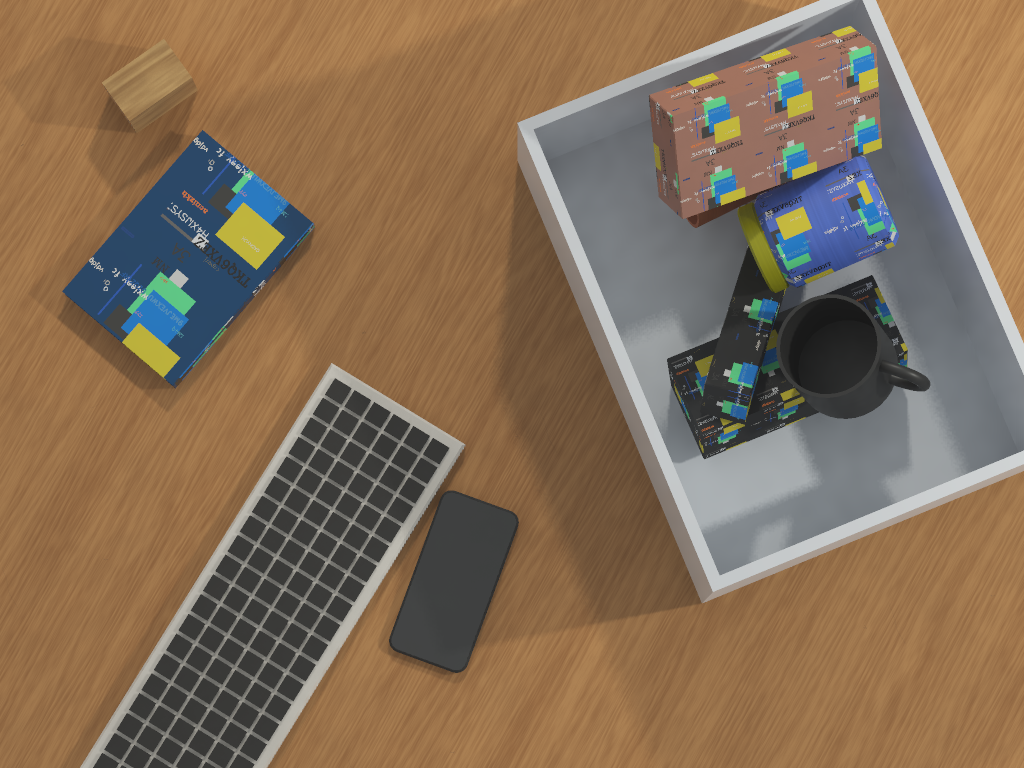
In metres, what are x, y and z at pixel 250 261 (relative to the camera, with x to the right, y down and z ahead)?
(-0.217, -0.102, 2.922)

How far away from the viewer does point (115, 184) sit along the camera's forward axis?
294.9 cm

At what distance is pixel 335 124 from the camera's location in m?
2.954

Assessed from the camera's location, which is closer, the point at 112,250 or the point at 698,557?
the point at 698,557

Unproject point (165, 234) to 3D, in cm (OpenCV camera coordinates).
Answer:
(-28.7, -12.4, 292.5)

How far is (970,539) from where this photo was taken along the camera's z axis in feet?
9.555

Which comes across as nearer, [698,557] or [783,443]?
[698,557]

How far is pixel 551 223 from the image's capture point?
9.369ft

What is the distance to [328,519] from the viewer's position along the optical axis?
2899 mm

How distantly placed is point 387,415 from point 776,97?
433mm

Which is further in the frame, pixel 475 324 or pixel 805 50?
pixel 475 324

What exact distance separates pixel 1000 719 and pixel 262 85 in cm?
80.8

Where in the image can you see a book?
(189, 259)

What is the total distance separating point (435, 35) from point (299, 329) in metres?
0.273

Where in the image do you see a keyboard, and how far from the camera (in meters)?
(282, 585), 2.896 meters

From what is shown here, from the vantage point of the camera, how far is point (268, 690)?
2.883 m

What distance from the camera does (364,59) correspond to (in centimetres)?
296.0

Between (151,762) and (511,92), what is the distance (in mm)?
631

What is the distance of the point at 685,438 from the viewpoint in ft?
9.579
